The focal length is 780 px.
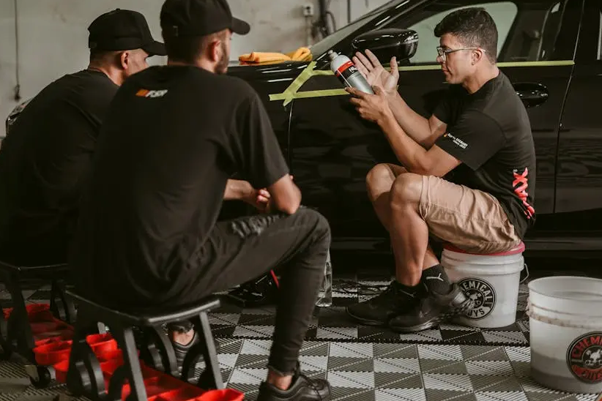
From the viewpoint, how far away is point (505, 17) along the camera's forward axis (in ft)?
12.6

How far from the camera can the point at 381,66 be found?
10.4 ft

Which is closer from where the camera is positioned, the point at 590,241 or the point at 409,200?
the point at 409,200

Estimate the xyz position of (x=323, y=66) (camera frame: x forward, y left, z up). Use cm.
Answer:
(332, -10, 57)

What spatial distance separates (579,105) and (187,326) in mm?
1902

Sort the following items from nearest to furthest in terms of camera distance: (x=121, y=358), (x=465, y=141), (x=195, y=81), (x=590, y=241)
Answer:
1. (x=195, y=81)
2. (x=121, y=358)
3. (x=465, y=141)
4. (x=590, y=241)

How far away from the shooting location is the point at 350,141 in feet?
10.9

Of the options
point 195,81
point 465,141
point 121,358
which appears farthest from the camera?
point 465,141

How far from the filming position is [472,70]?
301 cm

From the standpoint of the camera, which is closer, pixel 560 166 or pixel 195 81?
pixel 195 81

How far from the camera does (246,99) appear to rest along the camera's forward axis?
1909 millimetres

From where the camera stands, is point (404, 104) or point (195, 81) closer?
point (195, 81)

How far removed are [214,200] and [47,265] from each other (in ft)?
2.80

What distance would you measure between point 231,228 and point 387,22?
1600 millimetres

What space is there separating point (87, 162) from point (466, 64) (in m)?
1.47

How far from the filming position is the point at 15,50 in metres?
6.78

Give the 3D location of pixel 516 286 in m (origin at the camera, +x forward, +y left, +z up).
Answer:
(3.01, -0.83, -0.33)

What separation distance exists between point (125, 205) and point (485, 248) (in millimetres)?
1554

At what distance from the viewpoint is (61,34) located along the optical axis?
21.9 feet

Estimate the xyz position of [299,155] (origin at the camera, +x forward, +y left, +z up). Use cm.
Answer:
(336, 0, 19)

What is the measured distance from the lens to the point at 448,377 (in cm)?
253

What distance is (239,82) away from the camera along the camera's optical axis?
1944mm

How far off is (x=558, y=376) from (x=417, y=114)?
127 centimetres
